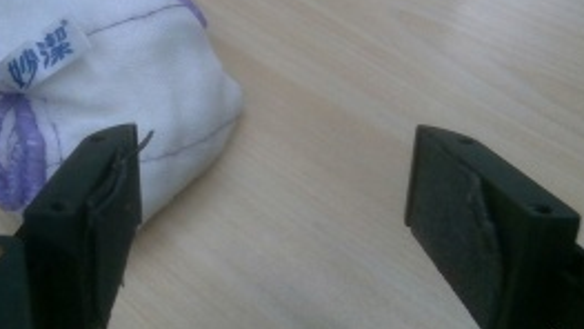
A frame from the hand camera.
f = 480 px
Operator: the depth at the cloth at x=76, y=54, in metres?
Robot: 0.139 metres
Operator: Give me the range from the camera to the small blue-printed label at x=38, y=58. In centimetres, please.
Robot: 13.7 centimetres
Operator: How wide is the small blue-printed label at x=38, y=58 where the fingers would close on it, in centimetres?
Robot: 1.0 centimetres
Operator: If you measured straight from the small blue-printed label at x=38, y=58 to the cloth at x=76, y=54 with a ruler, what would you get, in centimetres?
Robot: 1.0 centimetres
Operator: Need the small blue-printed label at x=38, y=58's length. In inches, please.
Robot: 1.0 inches
